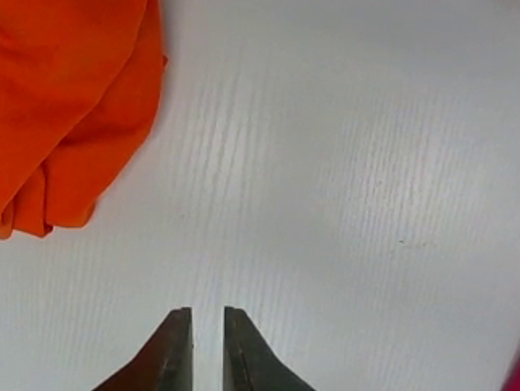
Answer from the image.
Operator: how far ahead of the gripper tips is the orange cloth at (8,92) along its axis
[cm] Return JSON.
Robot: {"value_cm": 16.9}
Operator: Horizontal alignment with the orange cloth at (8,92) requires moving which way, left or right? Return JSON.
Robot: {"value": "left"}
